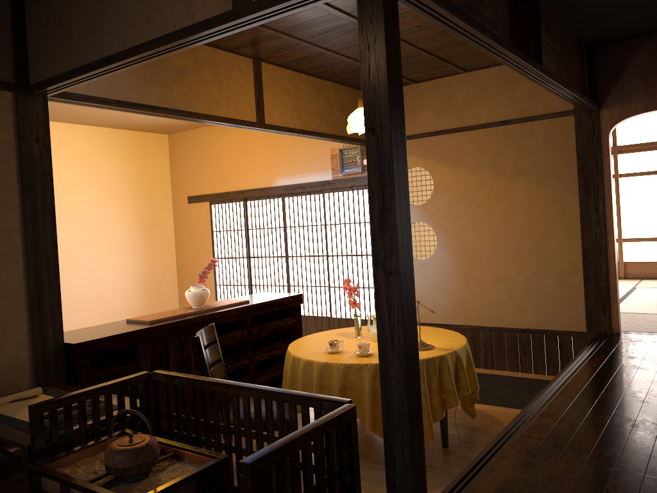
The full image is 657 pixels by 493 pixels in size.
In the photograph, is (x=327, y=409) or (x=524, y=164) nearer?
(x=327, y=409)

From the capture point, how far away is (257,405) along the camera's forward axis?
231cm

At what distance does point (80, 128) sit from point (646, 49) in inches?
254

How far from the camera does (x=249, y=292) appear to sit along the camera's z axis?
771cm

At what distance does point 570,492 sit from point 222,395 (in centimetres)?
148

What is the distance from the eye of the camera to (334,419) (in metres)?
1.90

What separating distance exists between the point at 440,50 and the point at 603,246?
2.29 metres

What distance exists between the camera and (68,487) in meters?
2.04

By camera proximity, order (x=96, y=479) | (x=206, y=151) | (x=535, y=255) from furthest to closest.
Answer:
(x=206, y=151) → (x=535, y=255) → (x=96, y=479)

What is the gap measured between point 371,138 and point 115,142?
6.62 meters

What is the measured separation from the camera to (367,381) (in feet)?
11.6

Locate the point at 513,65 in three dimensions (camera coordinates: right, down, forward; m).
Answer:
(1.09, -0.97, 3.35)

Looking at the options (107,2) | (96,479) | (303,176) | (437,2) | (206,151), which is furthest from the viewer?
(206,151)

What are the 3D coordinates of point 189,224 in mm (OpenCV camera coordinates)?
(-2035, -83, 8333)

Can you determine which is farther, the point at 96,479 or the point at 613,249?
the point at 613,249

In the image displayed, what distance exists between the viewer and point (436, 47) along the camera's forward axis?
491cm

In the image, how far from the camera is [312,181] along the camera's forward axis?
700cm

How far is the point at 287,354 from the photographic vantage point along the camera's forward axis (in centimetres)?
415

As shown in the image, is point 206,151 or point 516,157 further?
point 206,151

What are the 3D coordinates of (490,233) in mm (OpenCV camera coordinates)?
(1633, 40, 5733)

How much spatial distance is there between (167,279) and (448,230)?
442 centimetres

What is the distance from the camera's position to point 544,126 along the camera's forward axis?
539 cm

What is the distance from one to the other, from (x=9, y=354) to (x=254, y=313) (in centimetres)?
186
